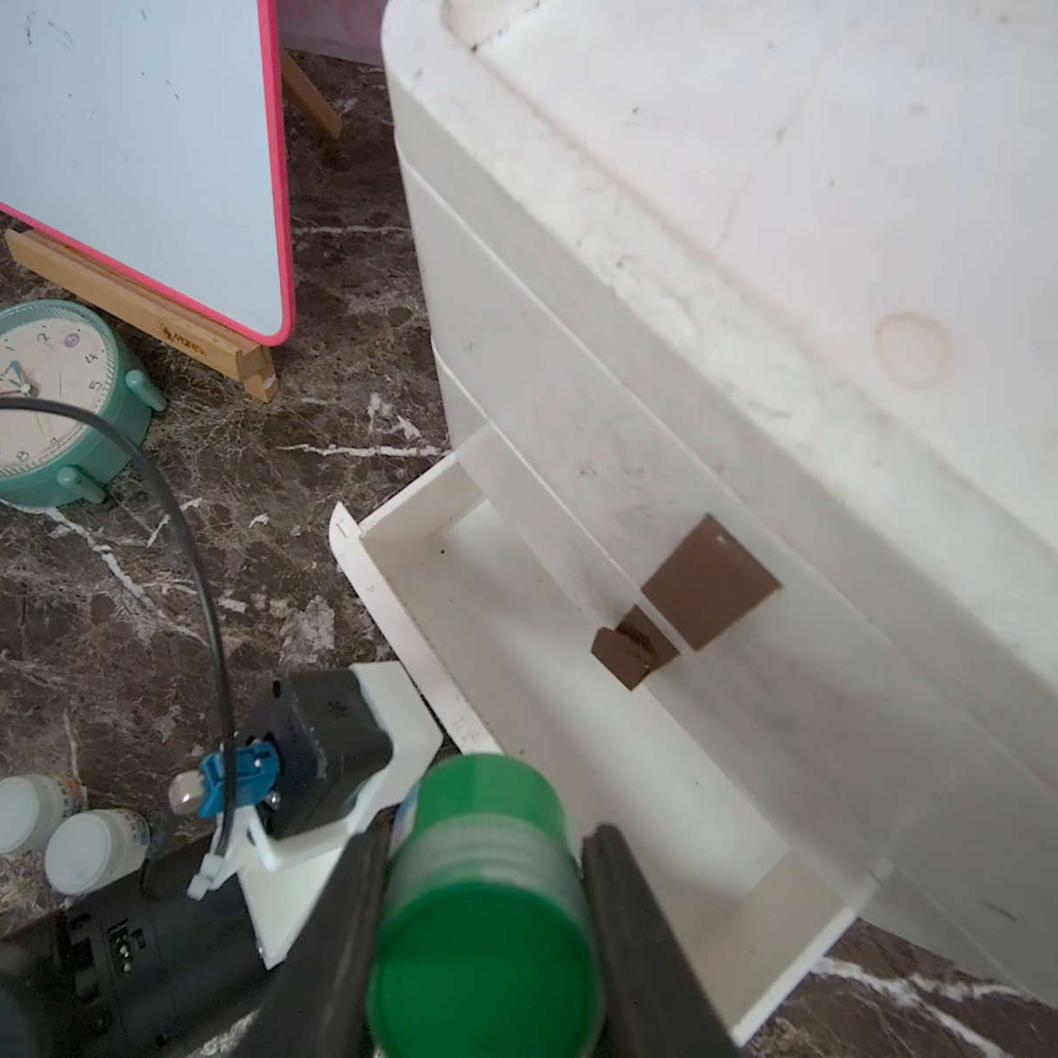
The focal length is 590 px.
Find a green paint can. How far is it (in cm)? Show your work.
Pixel: (484, 982)
Endpoints: (383, 906), (585, 906)
Size in the image = 585 - 383 = 202 px
Physical size ≈ 2.5 cm
Distance from the camera = focal length · physical size / size in the image = 590 · 2.5 / 202 = 7.3 cm
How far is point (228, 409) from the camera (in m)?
0.397
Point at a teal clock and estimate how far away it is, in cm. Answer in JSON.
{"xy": [43, 350], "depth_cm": 38.3}
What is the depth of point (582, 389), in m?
0.140
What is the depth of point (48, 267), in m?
0.375
